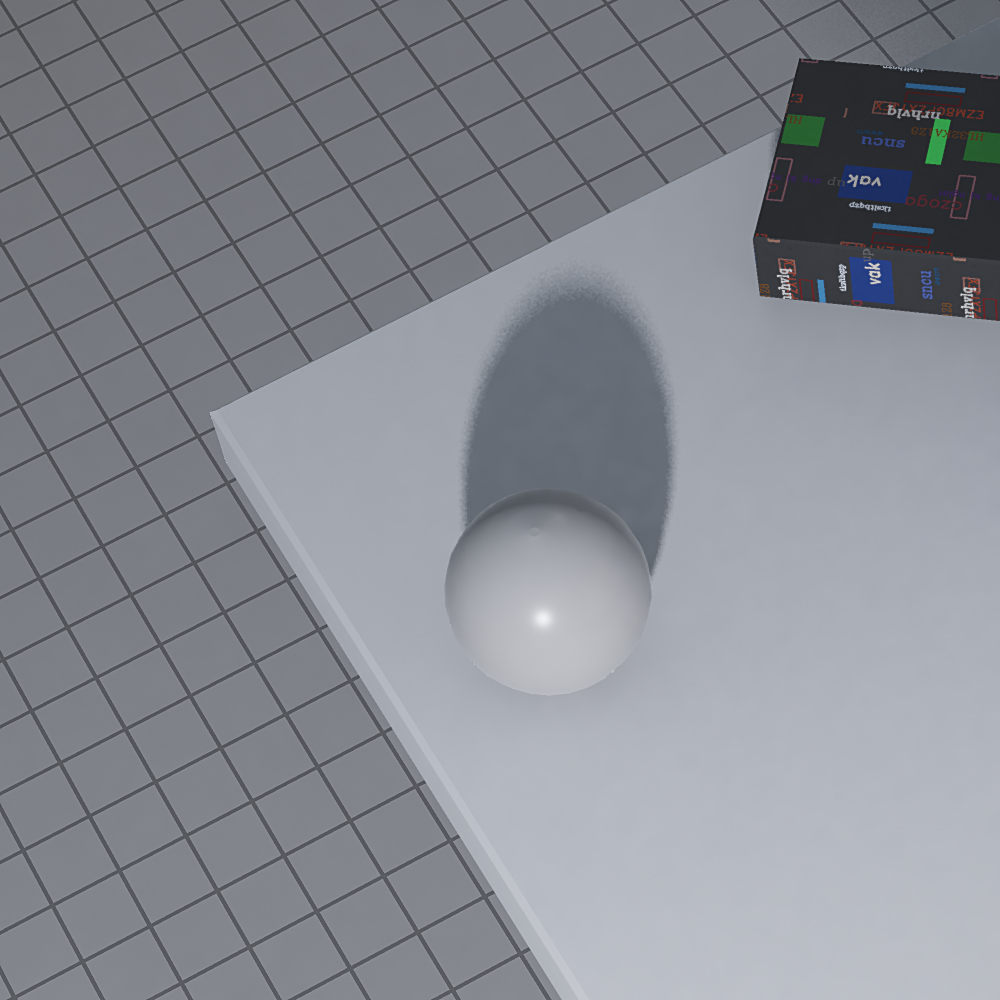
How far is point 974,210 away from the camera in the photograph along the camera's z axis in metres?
1.090

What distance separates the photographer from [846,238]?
1.090 metres

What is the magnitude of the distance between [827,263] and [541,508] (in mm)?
137

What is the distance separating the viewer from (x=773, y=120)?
216.9 cm

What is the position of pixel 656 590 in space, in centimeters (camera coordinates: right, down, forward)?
(4.4, 2.6, 106.2)

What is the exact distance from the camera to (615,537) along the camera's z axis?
1.016 metres

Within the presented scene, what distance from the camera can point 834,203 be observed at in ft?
3.604

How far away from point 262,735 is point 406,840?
10.4 cm

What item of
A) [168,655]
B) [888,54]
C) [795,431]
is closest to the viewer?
[795,431]

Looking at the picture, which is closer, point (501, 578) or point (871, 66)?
point (501, 578)

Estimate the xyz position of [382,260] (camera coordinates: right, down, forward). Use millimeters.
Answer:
(-67, -137, 2148)

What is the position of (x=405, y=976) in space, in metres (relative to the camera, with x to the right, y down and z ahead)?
(-0.047, 0.237, 1.875)

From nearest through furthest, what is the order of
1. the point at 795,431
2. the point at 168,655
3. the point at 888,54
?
the point at 795,431, the point at 168,655, the point at 888,54

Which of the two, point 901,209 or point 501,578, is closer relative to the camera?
point 501,578

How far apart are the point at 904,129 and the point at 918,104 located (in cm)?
1.0

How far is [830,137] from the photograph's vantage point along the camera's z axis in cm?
111.3

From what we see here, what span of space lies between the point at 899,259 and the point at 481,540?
0.530ft

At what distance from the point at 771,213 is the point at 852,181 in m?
0.026

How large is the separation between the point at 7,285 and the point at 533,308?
1.091 metres

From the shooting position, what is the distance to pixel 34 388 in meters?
2.128

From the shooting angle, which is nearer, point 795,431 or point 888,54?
point 795,431

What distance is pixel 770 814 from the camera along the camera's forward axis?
3.327 ft

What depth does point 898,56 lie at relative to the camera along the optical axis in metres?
2.184
